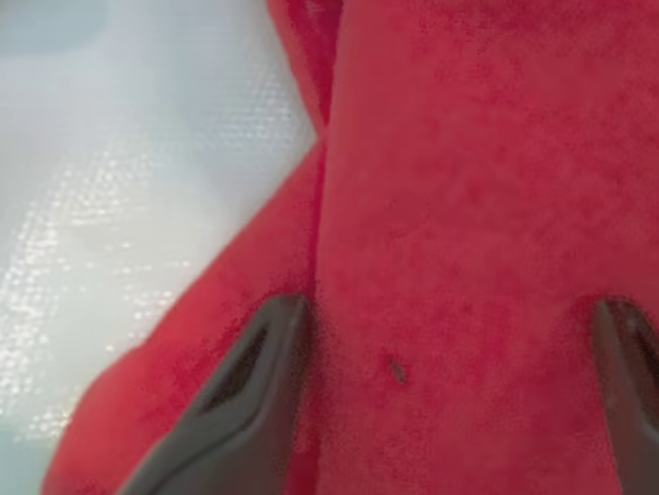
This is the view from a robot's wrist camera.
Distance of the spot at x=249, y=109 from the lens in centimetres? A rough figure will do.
11 centimetres.

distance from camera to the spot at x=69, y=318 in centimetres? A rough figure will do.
11 centimetres.

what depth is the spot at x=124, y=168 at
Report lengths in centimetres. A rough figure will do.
11 centimetres.

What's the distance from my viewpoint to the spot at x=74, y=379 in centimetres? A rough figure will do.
11 centimetres.

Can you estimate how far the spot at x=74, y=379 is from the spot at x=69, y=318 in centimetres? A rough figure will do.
1 centimetre.

